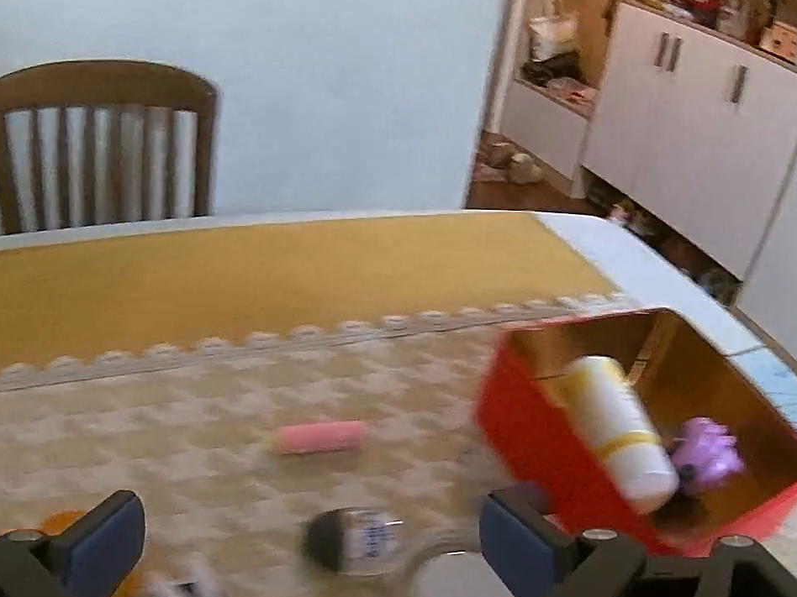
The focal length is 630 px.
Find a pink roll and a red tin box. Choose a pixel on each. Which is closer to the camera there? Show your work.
Pink roll: pixel (330, 436), depth ~ 37.3 cm
Red tin box: pixel (681, 375), depth ~ 43.9 cm
Compare the depths: 37.3 < 43.9
Closer: pink roll
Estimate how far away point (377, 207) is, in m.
1.467
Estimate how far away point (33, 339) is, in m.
0.432
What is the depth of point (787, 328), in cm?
173.8
